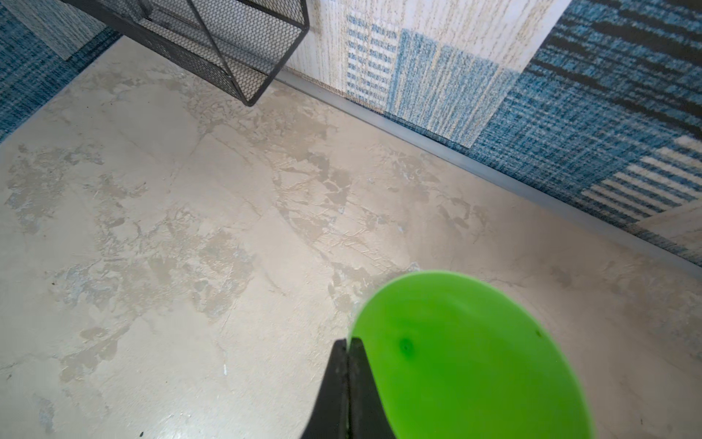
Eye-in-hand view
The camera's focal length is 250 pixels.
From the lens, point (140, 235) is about 30.4 centimeters away.
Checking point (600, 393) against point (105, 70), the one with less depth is point (600, 393).
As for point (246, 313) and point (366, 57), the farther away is point (366, 57).
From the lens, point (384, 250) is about 29.3 centimeters away.
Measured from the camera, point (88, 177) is 33.3 centimeters away.
